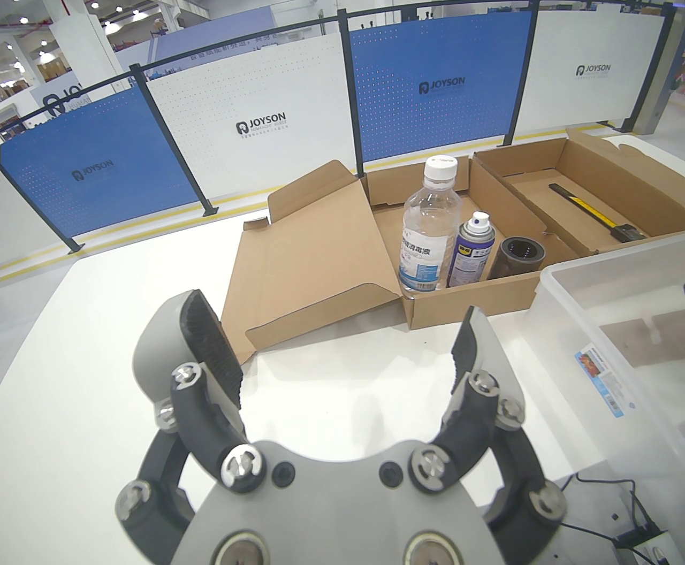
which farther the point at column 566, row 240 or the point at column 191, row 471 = the point at column 566, row 240
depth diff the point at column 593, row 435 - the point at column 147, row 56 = -1720 millimeters
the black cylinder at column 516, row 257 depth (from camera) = 297 millimeters
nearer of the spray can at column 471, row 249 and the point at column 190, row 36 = the spray can at column 471, row 249
